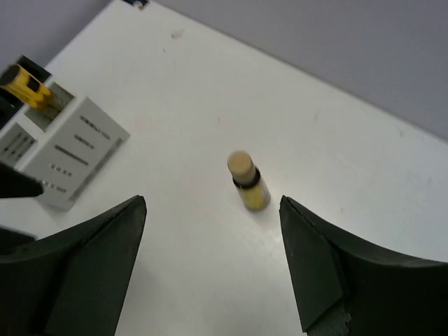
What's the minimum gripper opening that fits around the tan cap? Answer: 2.6 centimeters
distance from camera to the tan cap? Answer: 31.6 centimeters
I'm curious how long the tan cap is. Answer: 4.0 centimeters
